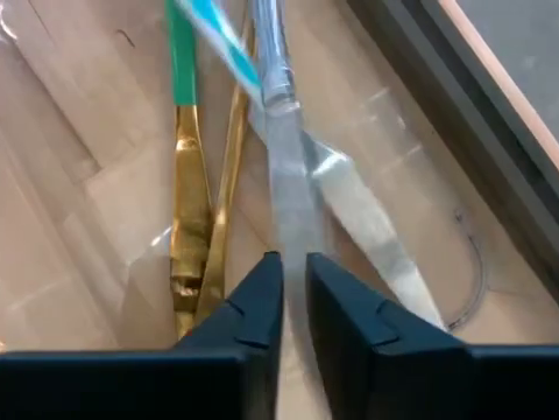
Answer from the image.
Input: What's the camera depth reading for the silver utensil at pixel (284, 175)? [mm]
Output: 134 mm
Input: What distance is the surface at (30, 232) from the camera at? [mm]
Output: 148 mm
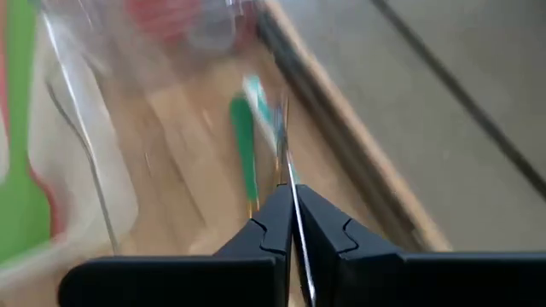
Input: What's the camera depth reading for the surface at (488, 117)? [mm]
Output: 1323 mm
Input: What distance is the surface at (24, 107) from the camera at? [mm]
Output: 191 mm
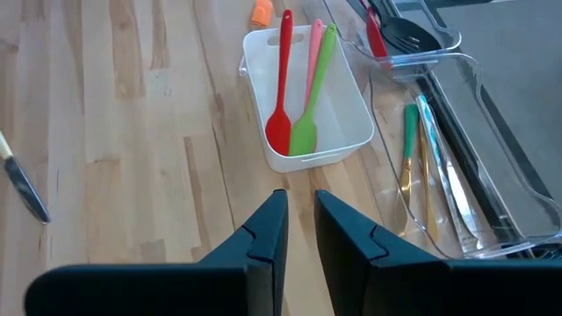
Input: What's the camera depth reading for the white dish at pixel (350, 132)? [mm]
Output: 412 mm
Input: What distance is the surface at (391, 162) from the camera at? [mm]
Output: 435 mm
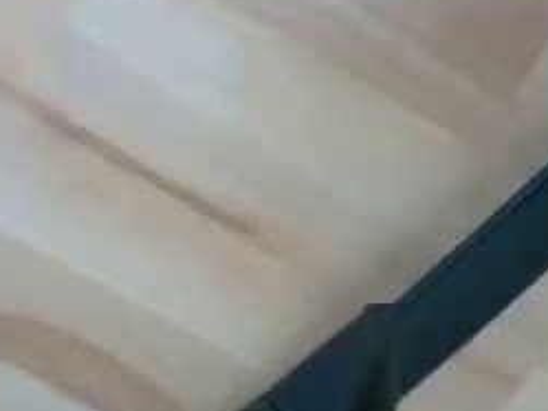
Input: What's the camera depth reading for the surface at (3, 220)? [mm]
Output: 221 mm
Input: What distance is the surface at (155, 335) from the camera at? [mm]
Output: 220 mm
